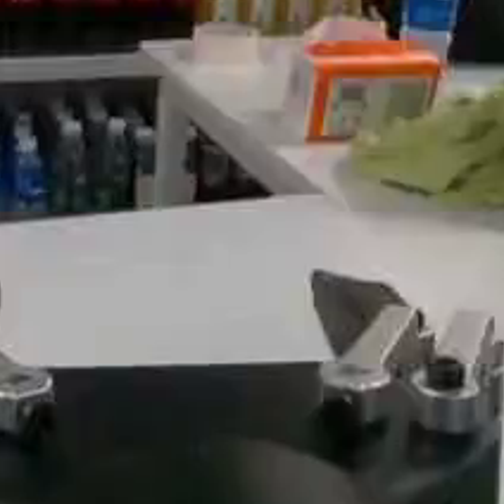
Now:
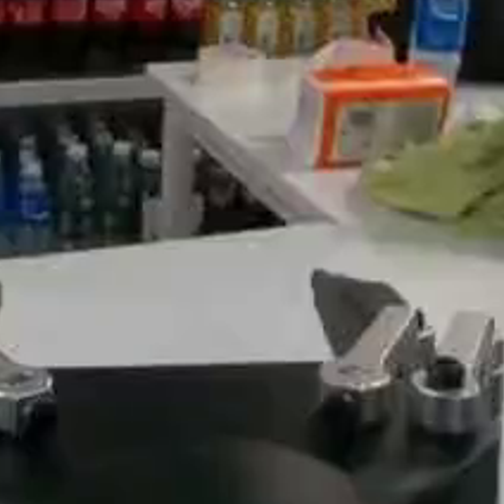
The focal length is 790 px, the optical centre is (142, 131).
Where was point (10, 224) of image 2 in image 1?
[5, 198]
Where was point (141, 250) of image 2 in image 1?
[134, 217]
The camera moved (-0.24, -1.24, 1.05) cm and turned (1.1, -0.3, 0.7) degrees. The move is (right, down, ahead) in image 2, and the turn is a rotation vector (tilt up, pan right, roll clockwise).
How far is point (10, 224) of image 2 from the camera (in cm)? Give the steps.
Match in image 1: (5, 198)
Lens distortion: small
Without the rotation = (5, 198) rotated by (-1.1, 0.3, -0.7) degrees = (10, 215)
Disparity in y = 215 − 224 = -9 px, too small to triangulate
Depth by eye ≈ 138.2 cm
